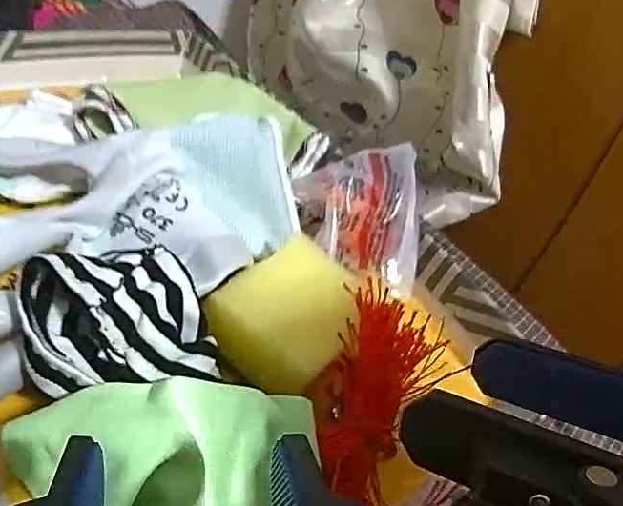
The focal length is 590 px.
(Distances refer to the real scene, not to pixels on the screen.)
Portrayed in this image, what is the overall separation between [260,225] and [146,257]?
84 millimetres

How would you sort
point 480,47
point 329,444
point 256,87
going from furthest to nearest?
point 480,47 > point 256,87 > point 329,444

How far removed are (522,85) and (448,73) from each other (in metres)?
0.378

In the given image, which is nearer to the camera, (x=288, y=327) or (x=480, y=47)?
(x=288, y=327)

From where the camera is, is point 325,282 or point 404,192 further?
point 404,192

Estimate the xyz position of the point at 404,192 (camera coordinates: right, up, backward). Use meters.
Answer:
(0.045, 0.029, -0.283)

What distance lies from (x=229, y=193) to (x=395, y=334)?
0.091 meters

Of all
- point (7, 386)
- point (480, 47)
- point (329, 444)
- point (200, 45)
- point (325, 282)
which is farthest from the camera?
point (480, 47)

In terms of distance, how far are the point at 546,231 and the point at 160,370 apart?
0.937 m

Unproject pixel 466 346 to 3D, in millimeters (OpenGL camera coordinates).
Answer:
(76, -44, -278)

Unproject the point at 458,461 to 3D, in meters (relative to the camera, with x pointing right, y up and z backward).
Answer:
(0.035, -0.046, -0.125)

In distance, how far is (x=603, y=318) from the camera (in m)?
0.936

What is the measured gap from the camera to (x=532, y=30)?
35.67 inches

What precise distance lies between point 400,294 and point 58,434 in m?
0.174

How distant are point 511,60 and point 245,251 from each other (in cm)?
89.5

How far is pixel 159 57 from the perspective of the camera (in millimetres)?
379

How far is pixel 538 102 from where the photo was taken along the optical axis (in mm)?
935

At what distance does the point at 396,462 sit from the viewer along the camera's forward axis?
0.216m

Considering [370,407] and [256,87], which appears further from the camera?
[256,87]

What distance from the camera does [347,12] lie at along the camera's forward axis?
2.116ft

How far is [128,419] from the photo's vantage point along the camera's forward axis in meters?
0.142

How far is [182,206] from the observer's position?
0.215 m

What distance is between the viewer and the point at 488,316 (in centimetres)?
26.9
